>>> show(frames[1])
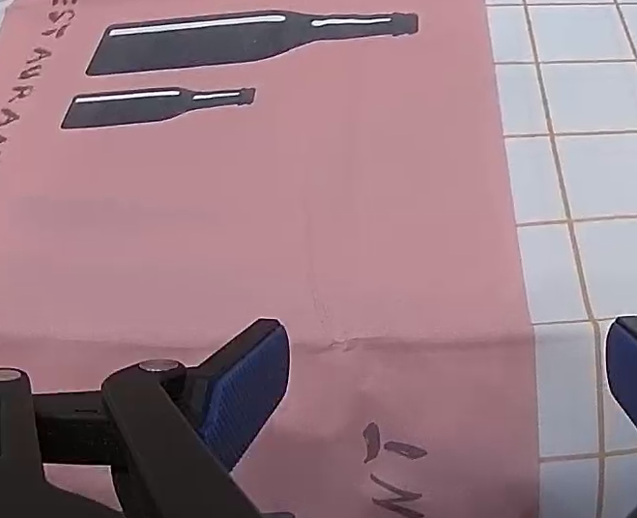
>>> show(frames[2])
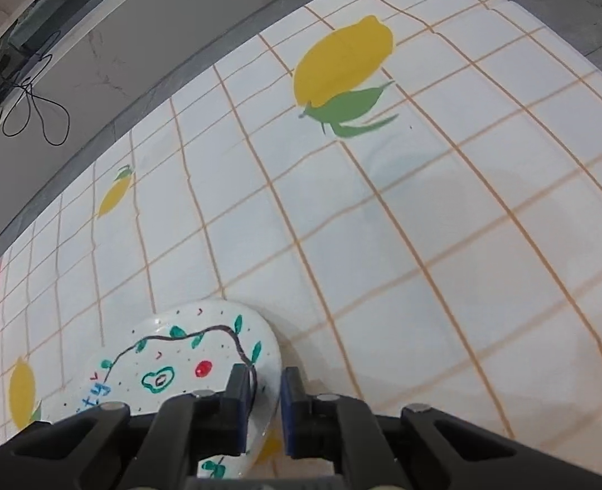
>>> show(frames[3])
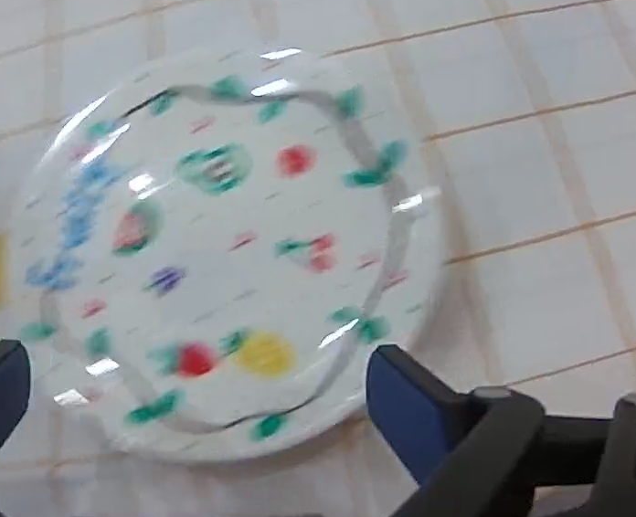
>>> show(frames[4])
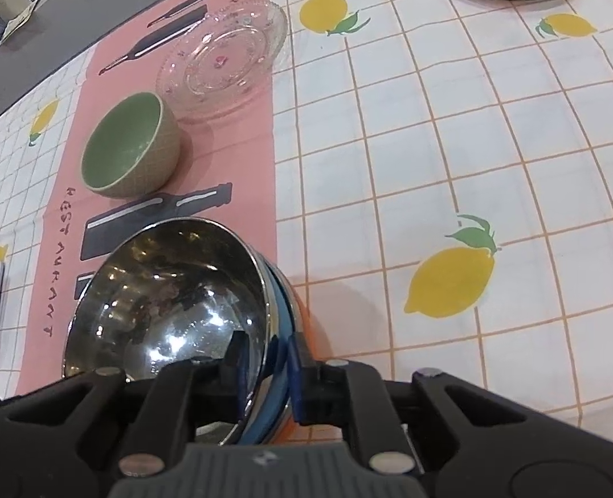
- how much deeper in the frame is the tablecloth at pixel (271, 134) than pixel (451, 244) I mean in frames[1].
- 4.8 centimeters behind.
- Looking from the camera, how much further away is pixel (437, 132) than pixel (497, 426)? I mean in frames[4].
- About 19.7 centimeters further away.
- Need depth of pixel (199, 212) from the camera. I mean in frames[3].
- Pixel (199, 212) sits about 22.4 centimeters away.
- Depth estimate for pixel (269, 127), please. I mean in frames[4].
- Looks like 32.0 centimeters.
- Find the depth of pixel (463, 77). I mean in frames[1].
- Its depth is about 30.9 centimeters.
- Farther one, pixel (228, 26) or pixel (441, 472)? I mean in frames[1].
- Pixel (228, 26) sits farther back.
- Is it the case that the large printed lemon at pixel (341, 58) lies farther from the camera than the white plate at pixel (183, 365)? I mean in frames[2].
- Yes
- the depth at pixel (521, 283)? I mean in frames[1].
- 24.3 centimeters from the camera.
